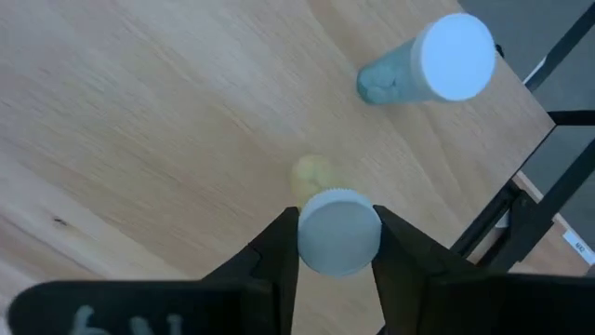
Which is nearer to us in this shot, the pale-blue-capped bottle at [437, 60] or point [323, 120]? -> the pale-blue-capped bottle at [437, 60]
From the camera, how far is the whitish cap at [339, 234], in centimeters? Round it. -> 9 centimeters
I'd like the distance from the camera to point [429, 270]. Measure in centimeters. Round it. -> 6 centimeters
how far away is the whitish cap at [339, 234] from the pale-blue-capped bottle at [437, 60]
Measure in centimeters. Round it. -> 6 centimeters
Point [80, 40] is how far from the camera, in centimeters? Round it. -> 12 centimeters
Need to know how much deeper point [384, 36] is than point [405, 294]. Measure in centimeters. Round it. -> 7 centimeters
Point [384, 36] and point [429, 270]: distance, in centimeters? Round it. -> 12 centimeters
